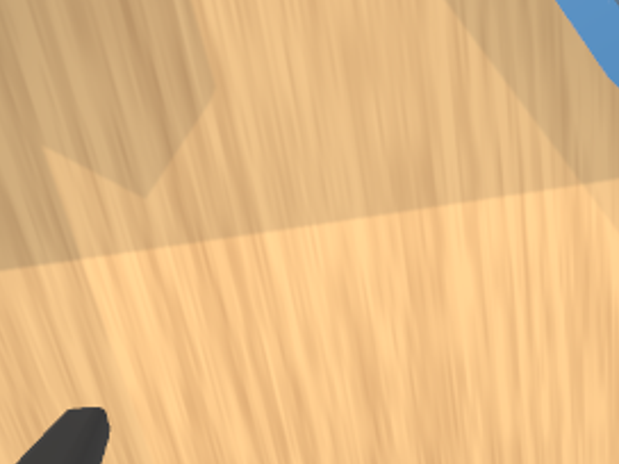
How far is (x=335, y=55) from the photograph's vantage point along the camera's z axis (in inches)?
7.68

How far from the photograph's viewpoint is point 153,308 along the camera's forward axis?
231 millimetres

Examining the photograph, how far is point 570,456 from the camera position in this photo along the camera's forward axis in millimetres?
250

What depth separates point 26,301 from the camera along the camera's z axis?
23.1 cm

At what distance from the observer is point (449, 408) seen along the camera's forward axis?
24.3cm

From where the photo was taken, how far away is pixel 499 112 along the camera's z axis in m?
0.200

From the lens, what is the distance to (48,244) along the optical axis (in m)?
0.223

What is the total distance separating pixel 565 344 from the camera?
0.231 metres
